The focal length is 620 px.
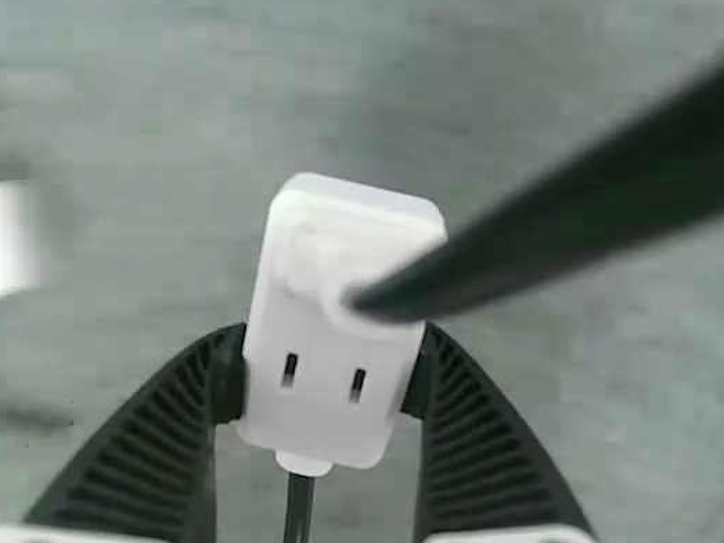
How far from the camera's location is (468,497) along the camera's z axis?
88mm

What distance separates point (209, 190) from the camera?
0.192 m

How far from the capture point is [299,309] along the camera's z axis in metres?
0.114

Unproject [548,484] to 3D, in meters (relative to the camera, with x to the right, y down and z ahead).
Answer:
(0.026, 0.030, 0.089)

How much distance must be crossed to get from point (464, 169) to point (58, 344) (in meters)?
0.138

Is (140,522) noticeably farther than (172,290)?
No

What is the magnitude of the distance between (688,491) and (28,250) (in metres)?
0.230

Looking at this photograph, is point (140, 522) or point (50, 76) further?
point (50, 76)

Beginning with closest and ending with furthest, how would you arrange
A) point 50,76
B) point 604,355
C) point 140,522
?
point 140,522, point 50,76, point 604,355

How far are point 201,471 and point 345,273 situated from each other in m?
0.039

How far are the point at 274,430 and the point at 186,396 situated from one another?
0.026m

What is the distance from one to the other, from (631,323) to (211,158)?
0.146m

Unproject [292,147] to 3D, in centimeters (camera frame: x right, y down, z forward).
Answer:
(-2.2, -3.9, 19.2)

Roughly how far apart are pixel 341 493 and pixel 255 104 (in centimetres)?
12.8

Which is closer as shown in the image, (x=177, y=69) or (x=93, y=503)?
(x=93, y=503)

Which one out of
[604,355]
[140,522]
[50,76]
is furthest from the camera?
[604,355]

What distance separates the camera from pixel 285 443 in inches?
4.94

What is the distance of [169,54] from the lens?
186mm

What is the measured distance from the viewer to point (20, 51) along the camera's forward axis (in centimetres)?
18.3

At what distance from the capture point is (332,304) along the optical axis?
0.366 feet

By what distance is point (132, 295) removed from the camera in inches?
7.64

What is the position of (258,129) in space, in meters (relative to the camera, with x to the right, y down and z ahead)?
(-0.032, -0.044, 0.191)

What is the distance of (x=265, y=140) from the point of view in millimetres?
191
